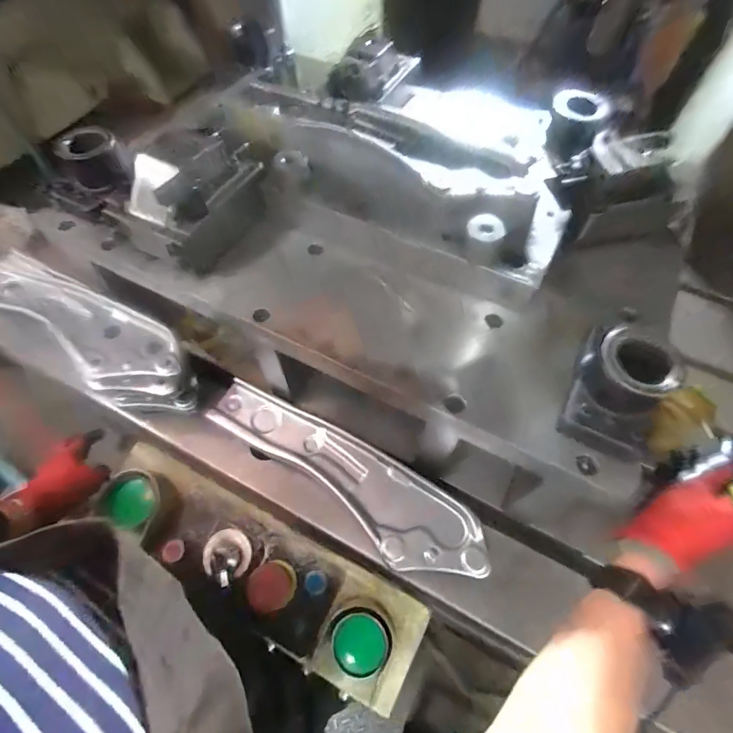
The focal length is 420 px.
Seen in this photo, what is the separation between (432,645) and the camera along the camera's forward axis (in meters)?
0.596

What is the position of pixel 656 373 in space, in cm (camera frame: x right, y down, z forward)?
(25.3, 0.6, 36.2)

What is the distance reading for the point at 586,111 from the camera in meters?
0.577

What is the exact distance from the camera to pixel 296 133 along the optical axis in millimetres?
563

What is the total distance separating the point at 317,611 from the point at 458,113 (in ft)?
2.909

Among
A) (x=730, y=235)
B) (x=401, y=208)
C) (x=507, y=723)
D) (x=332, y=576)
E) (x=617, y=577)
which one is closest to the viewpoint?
(x=507, y=723)

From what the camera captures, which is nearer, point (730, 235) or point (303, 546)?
point (303, 546)

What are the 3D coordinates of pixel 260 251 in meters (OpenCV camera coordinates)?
(-0.137, -0.148, 0.536)

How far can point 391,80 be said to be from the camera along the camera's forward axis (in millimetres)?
655

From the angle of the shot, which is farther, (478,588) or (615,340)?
(478,588)

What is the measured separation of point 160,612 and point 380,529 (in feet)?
0.987

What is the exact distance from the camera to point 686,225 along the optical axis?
0.552m

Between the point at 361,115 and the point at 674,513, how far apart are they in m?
0.587

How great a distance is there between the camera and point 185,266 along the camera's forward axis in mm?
504

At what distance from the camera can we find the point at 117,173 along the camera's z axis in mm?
520

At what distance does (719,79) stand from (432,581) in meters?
1.176

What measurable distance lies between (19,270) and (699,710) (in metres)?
1.176

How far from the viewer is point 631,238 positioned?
0.536m

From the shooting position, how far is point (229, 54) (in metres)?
1.121

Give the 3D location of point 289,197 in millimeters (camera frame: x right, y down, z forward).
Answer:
(-100, -219, 538)

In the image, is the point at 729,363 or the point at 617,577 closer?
the point at 617,577

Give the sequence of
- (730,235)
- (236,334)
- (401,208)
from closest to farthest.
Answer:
1. (401,208)
2. (236,334)
3. (730,235)

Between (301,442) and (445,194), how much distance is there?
387mm
